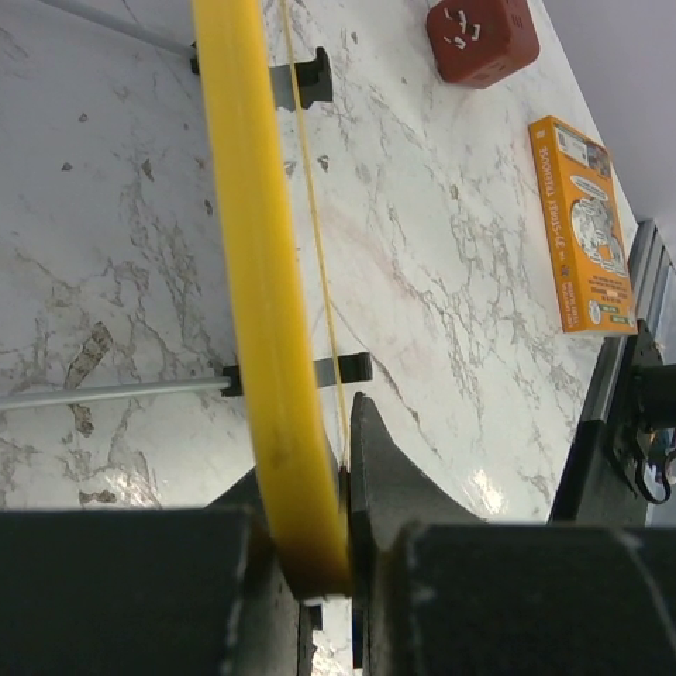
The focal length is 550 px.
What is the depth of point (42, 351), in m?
0.19
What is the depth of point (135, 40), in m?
0.24
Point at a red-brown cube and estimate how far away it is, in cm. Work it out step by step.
Position in the image: (482, 37)
Endpoints: (430, 44), (538, 44)
Size in the image = 538 - 430 = 108 px
Real size ≈ 7.9 cm
Depth = focal length × real size / size in the image = 550 × 7.9 / 108 = 40.2 cm
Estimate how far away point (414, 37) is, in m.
0.40
